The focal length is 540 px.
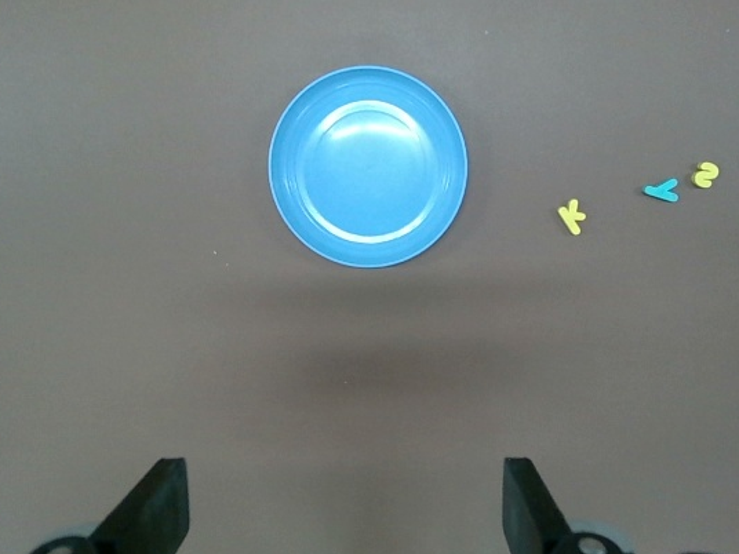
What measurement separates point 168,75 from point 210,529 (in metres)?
0.521

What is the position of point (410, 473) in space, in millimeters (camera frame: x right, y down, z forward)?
(47, 225, 615)

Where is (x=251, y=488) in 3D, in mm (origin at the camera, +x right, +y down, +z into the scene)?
(-138, 249, 633)

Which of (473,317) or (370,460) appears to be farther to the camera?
(370,460)

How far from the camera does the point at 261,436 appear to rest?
2.029 feet

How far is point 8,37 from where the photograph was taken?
1.798ft

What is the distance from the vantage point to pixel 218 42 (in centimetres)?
53.5

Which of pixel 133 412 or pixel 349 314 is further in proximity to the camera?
pixel 133 412

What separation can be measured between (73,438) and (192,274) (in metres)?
0.252

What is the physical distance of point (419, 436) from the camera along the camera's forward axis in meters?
0.605

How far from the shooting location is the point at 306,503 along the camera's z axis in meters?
0.632

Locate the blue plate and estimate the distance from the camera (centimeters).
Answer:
(367,166), 54.4 centimeters

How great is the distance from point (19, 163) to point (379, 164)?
387 mm

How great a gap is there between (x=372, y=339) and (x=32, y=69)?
455mm

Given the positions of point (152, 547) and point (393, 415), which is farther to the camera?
point (393, 415)

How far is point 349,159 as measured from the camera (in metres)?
0.544

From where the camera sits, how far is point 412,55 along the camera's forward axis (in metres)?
0.526

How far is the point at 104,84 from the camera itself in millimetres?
551
